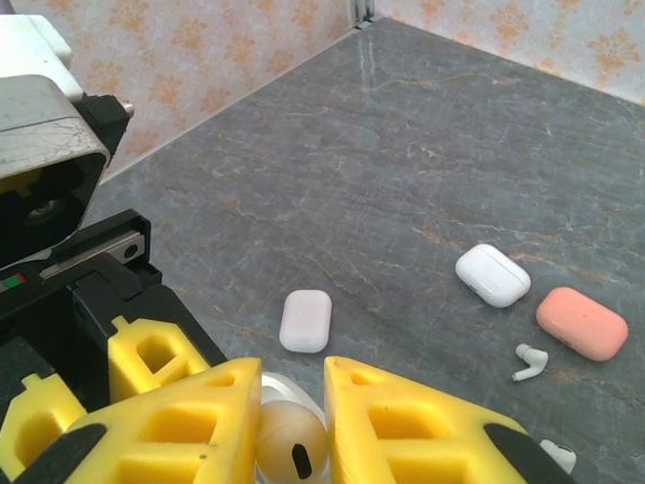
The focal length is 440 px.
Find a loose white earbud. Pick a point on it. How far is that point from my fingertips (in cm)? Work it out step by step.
Where the fingertips would meet: pixel (294, 376), depth ≈ 9.3 cm
Loose white earbud: pixel (530, 361), depth ≈ 34.2 cm
Ahead = object depth - fingertip depth = 34.2 - 9.3 = 24.9 cm
Right of the fingertips ≈ 18.8 cm
Down from the fingertips ≈ 8.3 cm
Distance = sqrt(ahead^2 + right^2 + down^2) = sqrt(24.9^2 + 18.8^2 + 8.3^2) = 32.3 cm
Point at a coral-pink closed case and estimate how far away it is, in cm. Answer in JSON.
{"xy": [582, 322], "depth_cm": 34.1}
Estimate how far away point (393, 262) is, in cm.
43.5
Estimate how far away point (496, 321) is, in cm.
37.6
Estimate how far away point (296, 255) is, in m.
0.47
